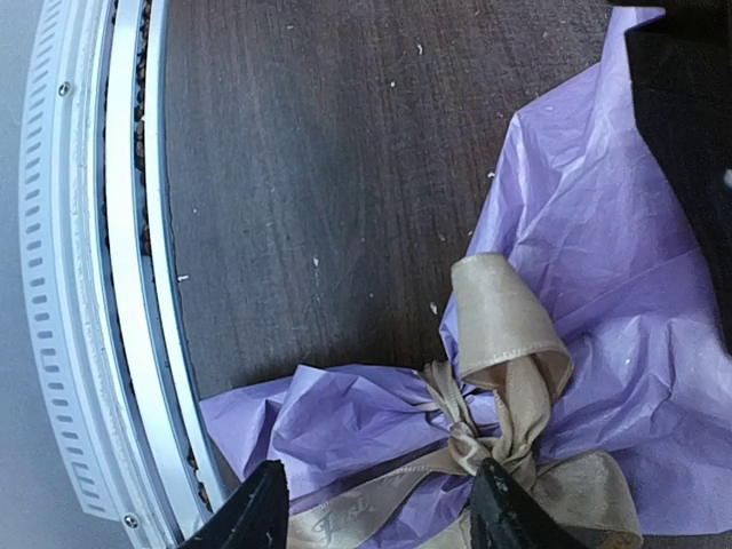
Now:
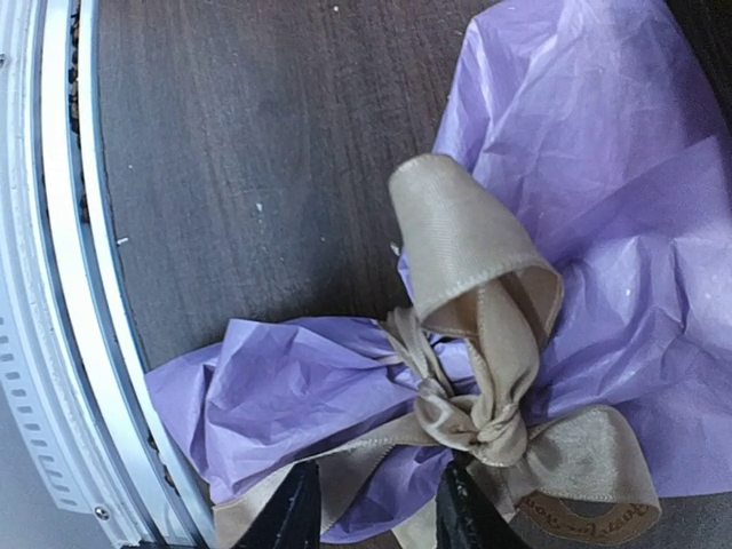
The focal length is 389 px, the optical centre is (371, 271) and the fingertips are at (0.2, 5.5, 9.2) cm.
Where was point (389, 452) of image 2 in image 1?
[423, 479]
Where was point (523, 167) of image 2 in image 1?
[548, 257]
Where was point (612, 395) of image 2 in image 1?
[608, 443]
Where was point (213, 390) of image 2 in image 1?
[279, 423]
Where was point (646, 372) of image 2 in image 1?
[637, 427]
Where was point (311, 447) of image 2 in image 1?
[359, 474]
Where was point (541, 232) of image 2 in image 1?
[559, 308]
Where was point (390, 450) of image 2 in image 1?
[424, 477]
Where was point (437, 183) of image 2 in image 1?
[489, 278]
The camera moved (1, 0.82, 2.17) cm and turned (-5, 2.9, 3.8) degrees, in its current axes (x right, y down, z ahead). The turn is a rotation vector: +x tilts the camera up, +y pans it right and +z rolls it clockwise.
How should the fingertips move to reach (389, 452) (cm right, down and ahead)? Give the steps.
Match in image 1: (423, 479)
Lens distortion: too large to triangulate
Depth by eye ≈ 10.2 cm
Right of the camera ≈ 0.5 cm
Down from the camera ≈ 5.1 cm
Offset = (right, down, depth) − fingertips = (0.5, 5.1, 10.2) − (0.2, 5.5, 9.2) = (0.3, -0.4, 1.0) cm
Would closing now pinch that exact spot? maybe
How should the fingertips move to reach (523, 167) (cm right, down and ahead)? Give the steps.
Match in image 1: (548, 257)
Lens distortion: too large to triangulate
Depth by eye ≈ 8.9 cm
Right of the camera ≈ 3.8 cm
Down from the camera ≈ -2.6 cm
Offset = (right, down, depth) − fingertips = (3.8, -2.6, 8.9) − (0.2, 5.5, 9.2) = (3.6, -8.1, -0.3) cm
Would closing now pinch that exact spot? no
